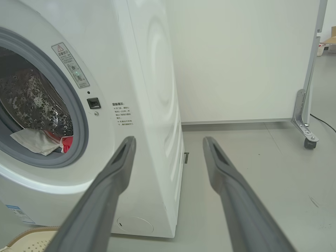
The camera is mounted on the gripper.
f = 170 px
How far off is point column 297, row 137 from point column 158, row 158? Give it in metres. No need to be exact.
It comes to 0.81 metres.

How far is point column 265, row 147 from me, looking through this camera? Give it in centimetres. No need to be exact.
Roughly 80 centimetres from the viewpoint.

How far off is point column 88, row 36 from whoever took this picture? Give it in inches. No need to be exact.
About 10 inches.

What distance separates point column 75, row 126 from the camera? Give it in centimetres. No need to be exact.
Estimated at 33 centimetres.

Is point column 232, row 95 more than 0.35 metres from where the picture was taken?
Yep.

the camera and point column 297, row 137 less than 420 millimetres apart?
Nope.

